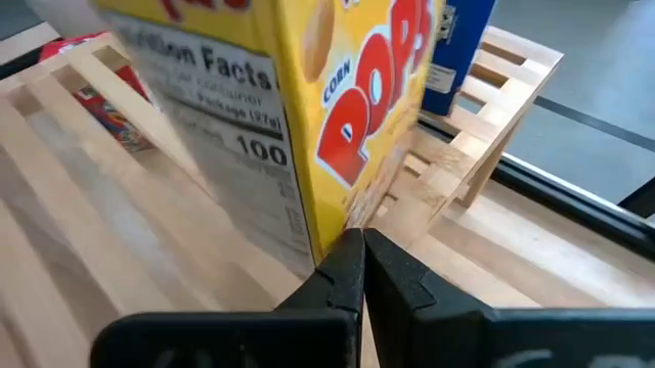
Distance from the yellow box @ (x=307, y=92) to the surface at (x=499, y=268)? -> Approximately 0.300 m
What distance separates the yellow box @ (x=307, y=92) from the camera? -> Approximately 0.055 m
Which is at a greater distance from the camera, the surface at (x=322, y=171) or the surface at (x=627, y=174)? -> The surface at (x=627, y=174)
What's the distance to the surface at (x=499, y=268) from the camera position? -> Approximately 0.296 m
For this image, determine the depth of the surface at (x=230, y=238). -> Approximately 0.137 m
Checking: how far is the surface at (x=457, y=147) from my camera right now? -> Approximately 0.162 m
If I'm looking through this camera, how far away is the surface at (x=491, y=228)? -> Approximately 0.318 m
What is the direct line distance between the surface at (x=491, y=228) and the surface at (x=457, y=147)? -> Approximately 0.191 m
